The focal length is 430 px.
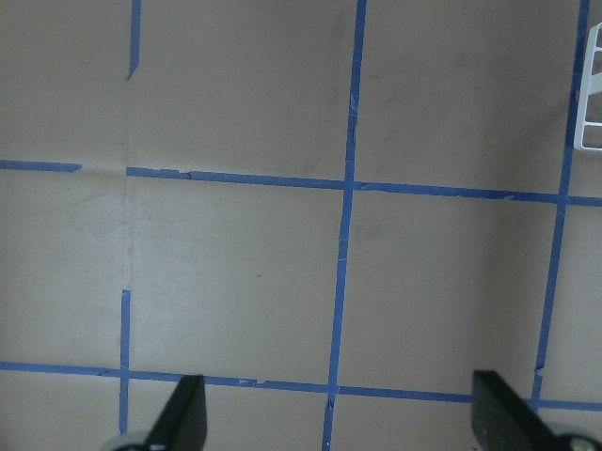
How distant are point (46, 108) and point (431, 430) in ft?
1.907

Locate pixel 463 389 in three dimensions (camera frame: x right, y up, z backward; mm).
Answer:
(185, -197, -513)

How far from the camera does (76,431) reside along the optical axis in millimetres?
527

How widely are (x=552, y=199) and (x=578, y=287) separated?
10.7 cm

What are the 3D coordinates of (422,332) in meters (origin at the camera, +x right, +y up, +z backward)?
(0.136, -0.127, -0.506)

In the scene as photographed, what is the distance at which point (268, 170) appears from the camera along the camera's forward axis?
48.9 centimetres

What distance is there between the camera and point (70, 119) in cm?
48.7

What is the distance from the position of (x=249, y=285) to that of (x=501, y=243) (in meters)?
0.292

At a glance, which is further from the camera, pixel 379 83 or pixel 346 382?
pixel 346 382

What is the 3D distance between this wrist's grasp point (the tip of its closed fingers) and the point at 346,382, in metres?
0.380

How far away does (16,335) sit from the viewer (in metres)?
0.515

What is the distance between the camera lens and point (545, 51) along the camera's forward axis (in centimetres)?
47.1

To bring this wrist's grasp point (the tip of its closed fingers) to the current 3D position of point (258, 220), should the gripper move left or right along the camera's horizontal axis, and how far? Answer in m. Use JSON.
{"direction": "left", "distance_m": 0.066}

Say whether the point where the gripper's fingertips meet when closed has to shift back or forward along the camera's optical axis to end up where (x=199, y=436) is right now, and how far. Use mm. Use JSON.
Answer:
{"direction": "back", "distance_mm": 21}

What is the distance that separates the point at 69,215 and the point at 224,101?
22.2cm

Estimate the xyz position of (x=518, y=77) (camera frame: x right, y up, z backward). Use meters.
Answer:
(0.232, 0.159, -0.474)

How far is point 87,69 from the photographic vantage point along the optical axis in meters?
0.480

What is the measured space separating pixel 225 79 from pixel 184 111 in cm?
5.7

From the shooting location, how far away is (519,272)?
0.497 metres

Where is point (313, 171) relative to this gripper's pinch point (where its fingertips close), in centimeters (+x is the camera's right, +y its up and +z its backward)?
(-0.3, 11.8, -32.9)

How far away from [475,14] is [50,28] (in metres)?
0.465

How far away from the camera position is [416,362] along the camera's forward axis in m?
0.510

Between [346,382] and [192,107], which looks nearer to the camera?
[192,107]

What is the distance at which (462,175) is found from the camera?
486mm
